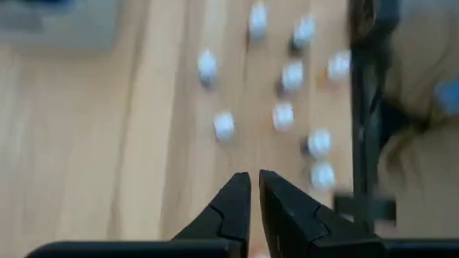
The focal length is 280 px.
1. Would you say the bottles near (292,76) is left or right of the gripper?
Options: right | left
right
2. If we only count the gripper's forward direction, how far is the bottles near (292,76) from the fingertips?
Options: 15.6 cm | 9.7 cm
15.6 cm
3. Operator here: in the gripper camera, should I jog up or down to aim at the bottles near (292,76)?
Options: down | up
up
